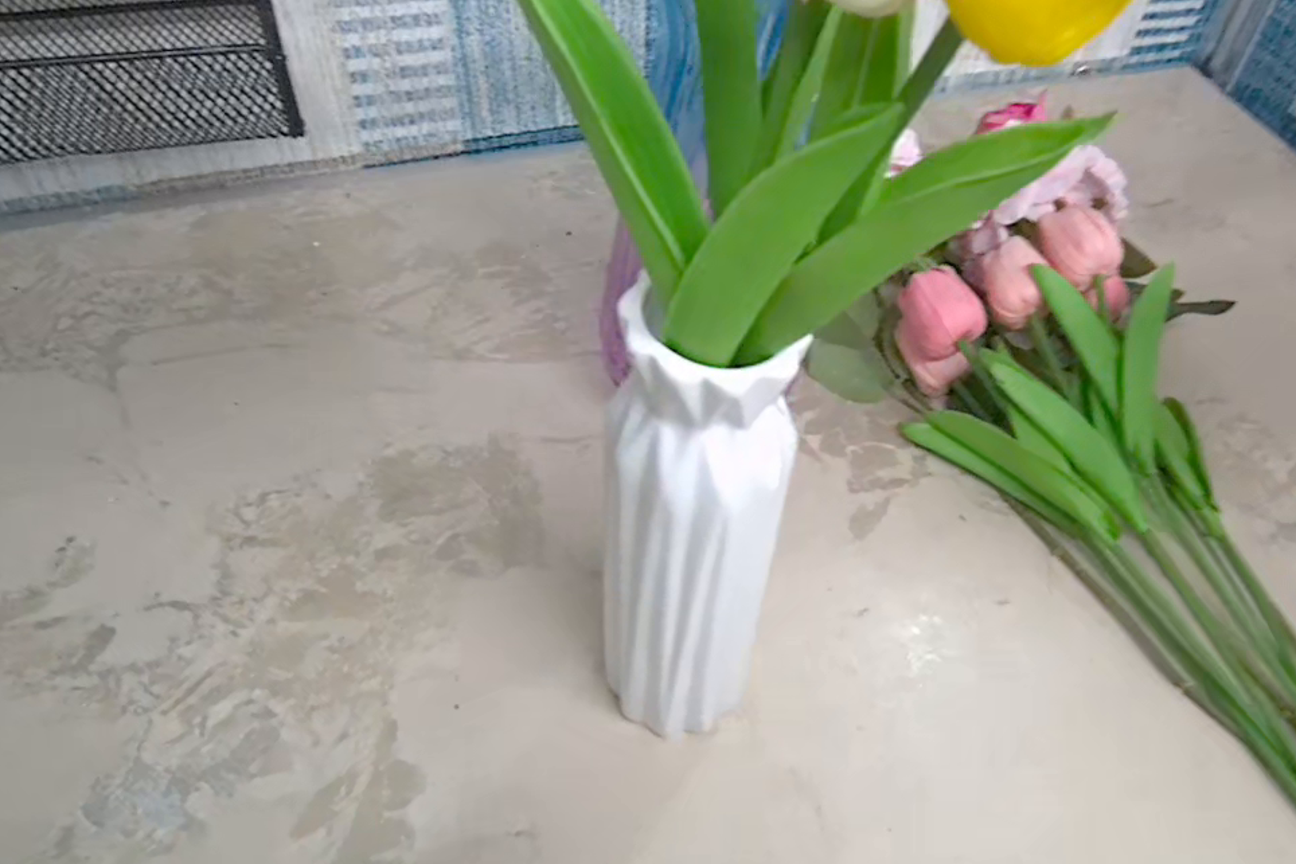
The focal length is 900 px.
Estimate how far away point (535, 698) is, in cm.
37.1
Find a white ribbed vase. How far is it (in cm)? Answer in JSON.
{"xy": [702, 432], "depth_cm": 24.8}
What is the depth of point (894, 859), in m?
0.35
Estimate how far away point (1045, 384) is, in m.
0.50
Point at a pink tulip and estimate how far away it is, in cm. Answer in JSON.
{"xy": [944, 313], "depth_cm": 47.4}
